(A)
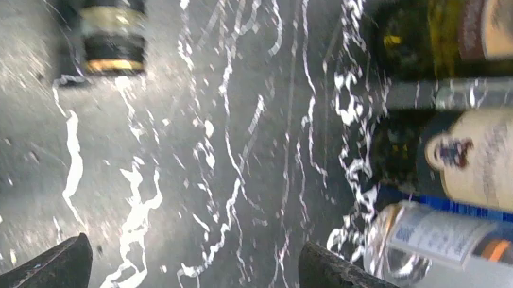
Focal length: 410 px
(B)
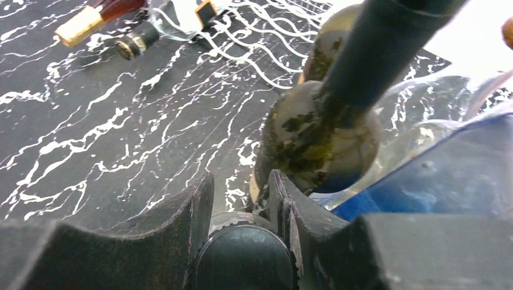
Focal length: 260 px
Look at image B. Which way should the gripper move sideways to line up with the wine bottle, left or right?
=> Left.
